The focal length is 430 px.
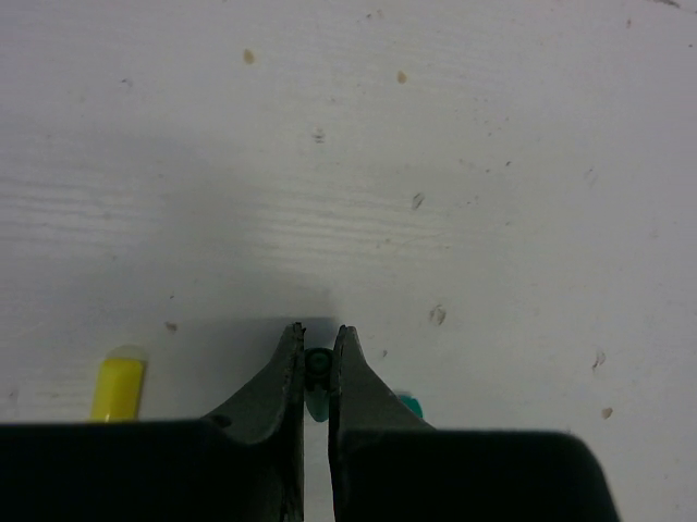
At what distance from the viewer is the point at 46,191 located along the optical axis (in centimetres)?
12.4

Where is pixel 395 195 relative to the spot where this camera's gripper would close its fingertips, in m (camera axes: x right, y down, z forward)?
(0.023, -0.050, 0.010)

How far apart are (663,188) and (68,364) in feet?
0.838

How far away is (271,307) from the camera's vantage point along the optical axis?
148 millimetres

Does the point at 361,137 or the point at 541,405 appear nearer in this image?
the point at 361,137

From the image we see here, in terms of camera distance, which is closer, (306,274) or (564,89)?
(306,274)

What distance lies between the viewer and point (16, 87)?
0.120 meters

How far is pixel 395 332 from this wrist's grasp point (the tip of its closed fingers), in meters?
0.028

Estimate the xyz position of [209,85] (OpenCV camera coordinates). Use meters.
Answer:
(-0.047, -0.058, 0.135)

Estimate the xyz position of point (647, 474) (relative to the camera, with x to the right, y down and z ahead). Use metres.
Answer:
(0.149, 0.108, 0.215)

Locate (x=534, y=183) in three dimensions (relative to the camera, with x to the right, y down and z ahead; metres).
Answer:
(0.075, -0.034, 0.177)

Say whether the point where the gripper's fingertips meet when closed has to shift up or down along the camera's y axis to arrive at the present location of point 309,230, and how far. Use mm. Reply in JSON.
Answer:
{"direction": "up", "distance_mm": 36}

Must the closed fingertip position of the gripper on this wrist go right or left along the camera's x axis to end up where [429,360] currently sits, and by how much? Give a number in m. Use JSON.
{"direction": "right", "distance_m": 0.038}

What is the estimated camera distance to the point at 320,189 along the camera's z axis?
0.491 feet

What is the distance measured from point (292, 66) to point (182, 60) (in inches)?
1.37

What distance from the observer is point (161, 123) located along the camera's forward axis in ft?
0.433

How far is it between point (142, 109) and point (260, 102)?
37mm

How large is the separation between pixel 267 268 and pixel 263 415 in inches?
2.99

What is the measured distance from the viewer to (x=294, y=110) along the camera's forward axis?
0.144 meters

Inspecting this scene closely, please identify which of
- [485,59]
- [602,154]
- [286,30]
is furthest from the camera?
[602,154]

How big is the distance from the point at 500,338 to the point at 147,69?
163 millimetres

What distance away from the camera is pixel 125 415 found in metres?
0.133

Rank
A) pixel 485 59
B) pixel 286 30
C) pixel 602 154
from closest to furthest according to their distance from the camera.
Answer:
pixel 286 30
pixel 485 59
pixel 602 154

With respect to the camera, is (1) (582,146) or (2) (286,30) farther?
(1) (582,146)

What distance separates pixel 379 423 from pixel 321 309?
8.4 cm

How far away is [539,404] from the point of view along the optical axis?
0.189m

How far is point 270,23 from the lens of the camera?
0.457ft
